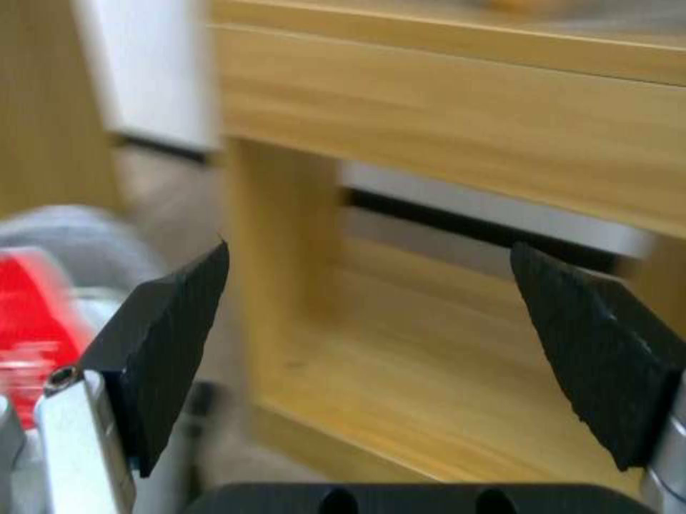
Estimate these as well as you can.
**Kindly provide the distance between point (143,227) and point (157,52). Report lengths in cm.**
about 46.9 cm

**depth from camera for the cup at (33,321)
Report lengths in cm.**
about 25.0 cm

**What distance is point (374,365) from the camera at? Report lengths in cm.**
about 57.2 cm

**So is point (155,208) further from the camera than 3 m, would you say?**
nope

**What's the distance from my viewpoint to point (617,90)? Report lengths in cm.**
about 21.7 cm

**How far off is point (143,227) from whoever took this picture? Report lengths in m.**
about 1.002 m

